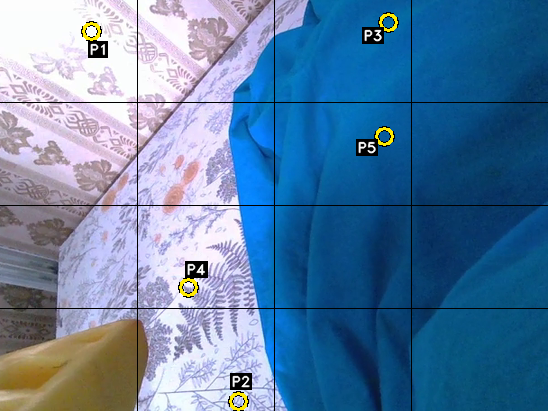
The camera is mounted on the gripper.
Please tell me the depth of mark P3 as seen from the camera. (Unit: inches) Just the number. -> 9.9
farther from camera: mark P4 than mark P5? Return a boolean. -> True
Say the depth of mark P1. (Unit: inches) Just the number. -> 17.4
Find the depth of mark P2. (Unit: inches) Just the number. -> 10.7
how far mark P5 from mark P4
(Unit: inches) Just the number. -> 9.5
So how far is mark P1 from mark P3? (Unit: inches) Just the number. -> 14.8
